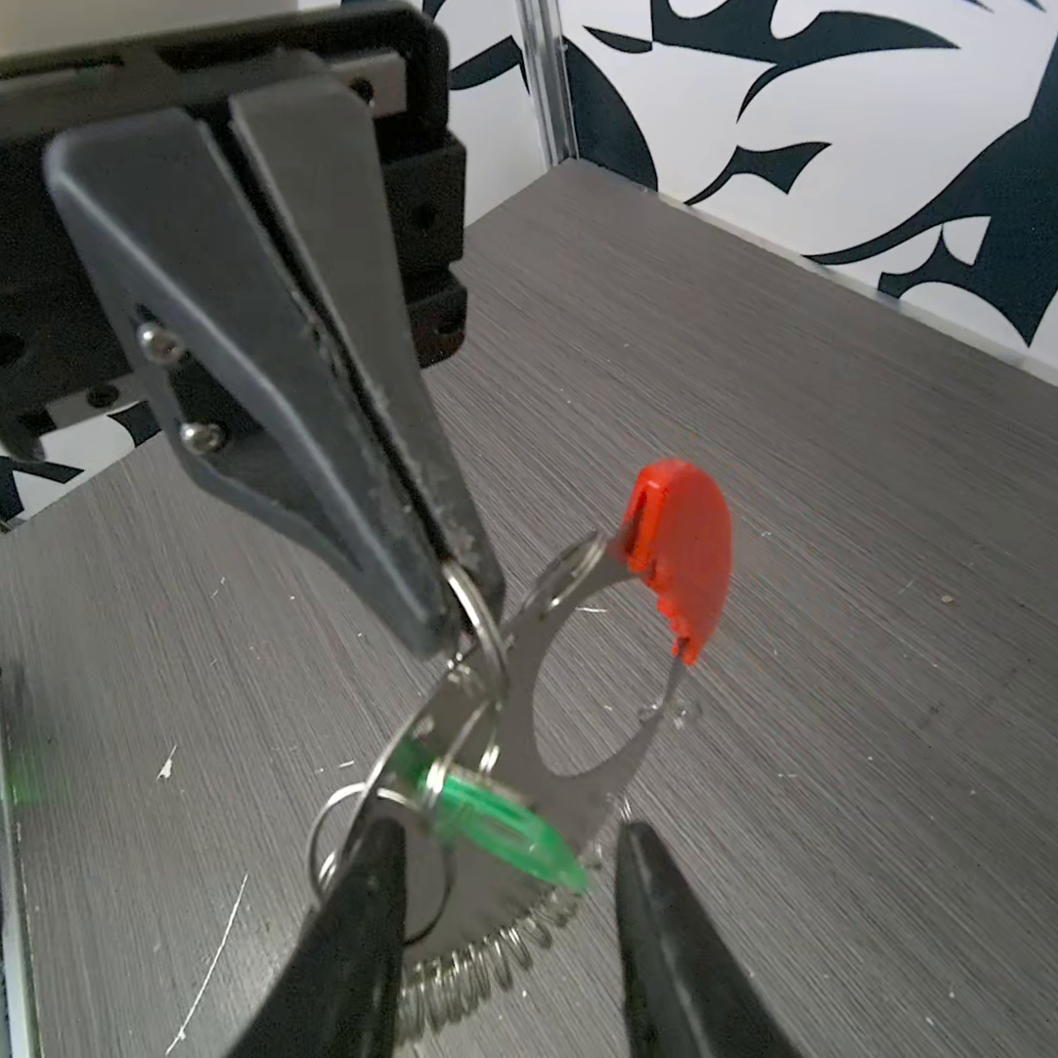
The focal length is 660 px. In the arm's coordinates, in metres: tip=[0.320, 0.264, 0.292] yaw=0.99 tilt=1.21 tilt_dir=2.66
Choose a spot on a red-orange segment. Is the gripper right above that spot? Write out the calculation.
Red-orange segment: pixel (682, 555)
Going straight down, the gripper lands at: (646, 1021)
Error right in the picture ≈ 0.034 m
Error up in the picture ≈ 0.052 m
Picture right, in the arm's axes = (cos(yaw), sin(yaw)) = (cos(0.99), sin(0.99)) = (0.549, 0.836)
Picture up, in the arm's axes = (-sin(yaw), cos(yaw)) = (-0.836, 0.549)
Move = error right * picture right + error up * picture up = 0.034 * (0.549, 0.836) + 0.052 * (-0.836, 0.549) = (-0.025, 0.057) m
New position = tip + move = (0.320, 0.264) + (-0.025, 0.057) = (0.295, 0.321) m
Length of the move = sqrt((-0.025)^2 + 0.057^2) = 0.062 m
Lined up (within 0.02 m)? 0.062 >= 0.02, so no
